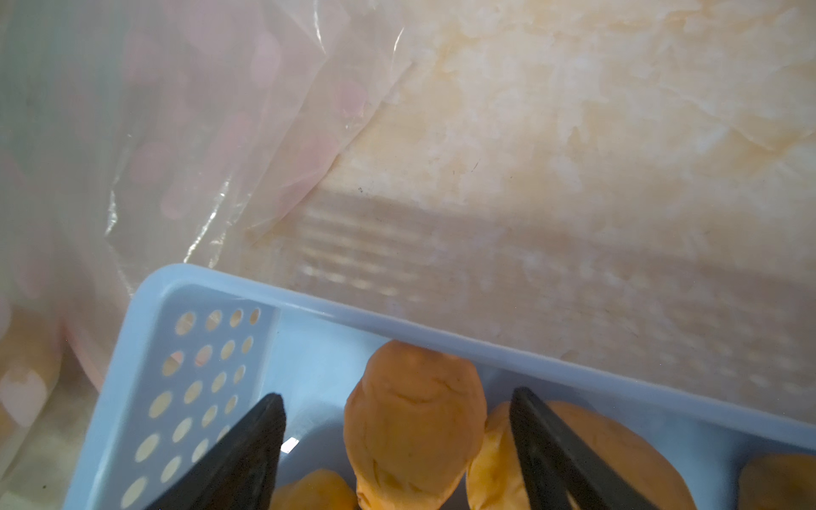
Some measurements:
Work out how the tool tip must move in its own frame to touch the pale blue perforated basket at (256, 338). Move 8.1 centimeters left, 2.8 centimeters down and 5.9 centimeters forward.
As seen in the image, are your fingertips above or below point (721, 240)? In the image, the fingertips are below point (721, 240).
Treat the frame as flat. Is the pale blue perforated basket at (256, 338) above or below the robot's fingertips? In the frame, the pale blue perforated basket at (256, 338) is above the robot's fingertips.
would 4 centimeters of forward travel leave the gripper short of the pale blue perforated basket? Yes
